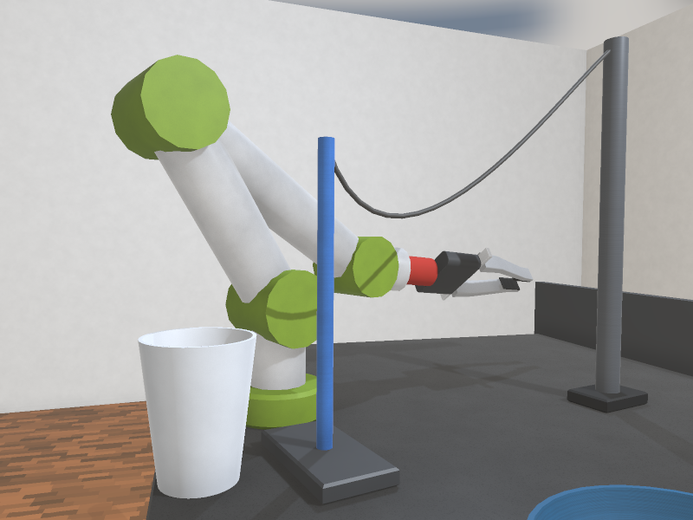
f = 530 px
- How much extra distance from the camera does the spot at pixel (593, 301) have compared with the spot at pixel (201, 439)? No need to be exact.
- 56 centimeters
- Give the 3D distance separating the spot at pixel (363, 474) and the cup located at (197, 406). No need to be exact.
- 13 centimeters
- Can you estimate how far the spot at pixel (642, 386) is from the spot at pixel (171, 466)? No need to be exact.
- 61 centimeters
- What's the camera's distance to the cup located at (197, 406)? No need to be exact.
- 38 centimeters
- distance from camera to the spot at pixel (285, 329)? No need to be exact.
- 54 centimeters
- Compare the spot at pixel (171, 466) with the spot at pixel (642, 386): which one is closer to the camera?
- the spot at pixel (171, 466)
- Compute the norm of the vector from the spot at pixel (593, 301) to the spot at pixel (541, 464). No need to be exact.
- 58 centimeters
- i need the depth for the spot at pixel (363, 474)
No need to be exact.
- 40 centimeters
